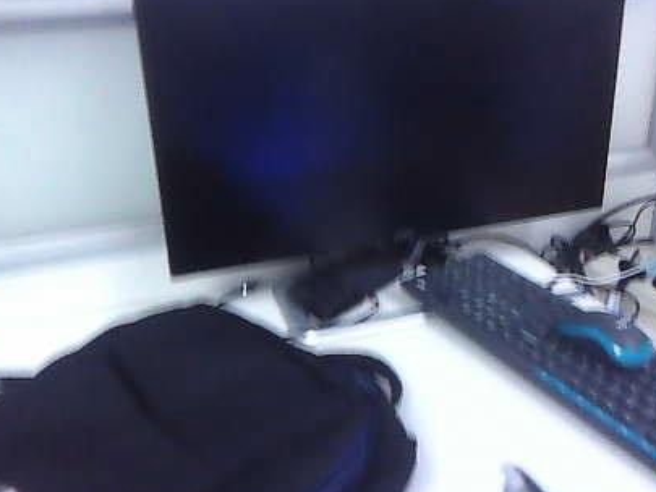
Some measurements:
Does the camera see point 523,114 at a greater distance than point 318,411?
Yes.
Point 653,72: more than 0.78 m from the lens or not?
Yes.
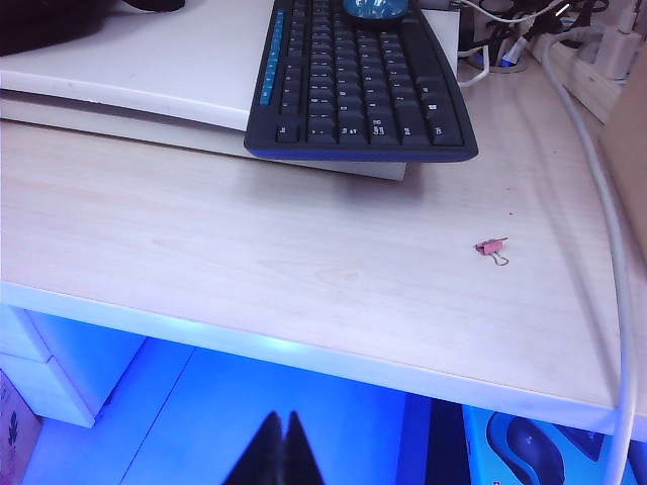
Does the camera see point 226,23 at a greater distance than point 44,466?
No.
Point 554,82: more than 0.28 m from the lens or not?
Yes.
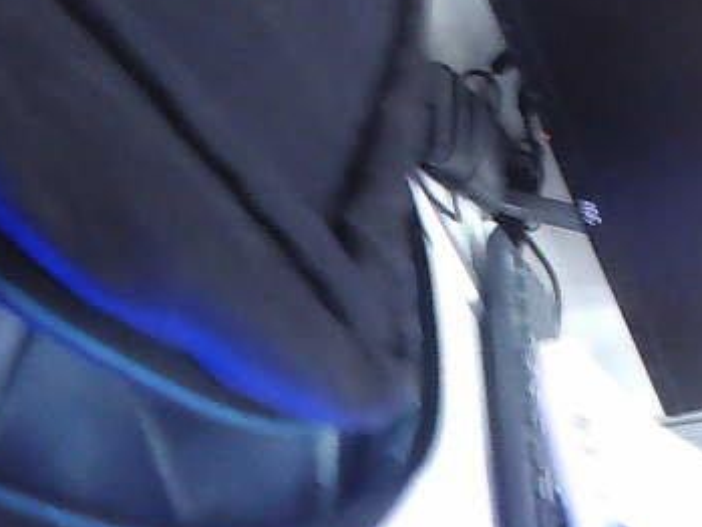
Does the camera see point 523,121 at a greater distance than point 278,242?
Yes.
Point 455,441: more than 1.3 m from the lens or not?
No.
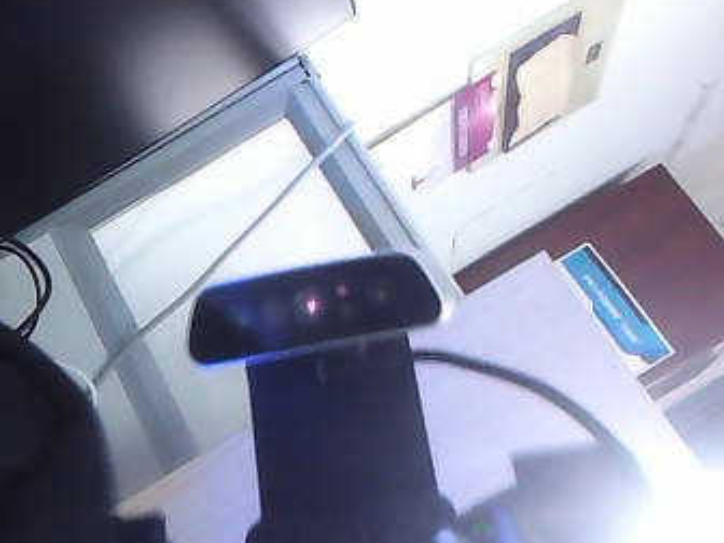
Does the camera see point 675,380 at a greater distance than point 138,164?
Yes.
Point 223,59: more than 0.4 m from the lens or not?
Yes.
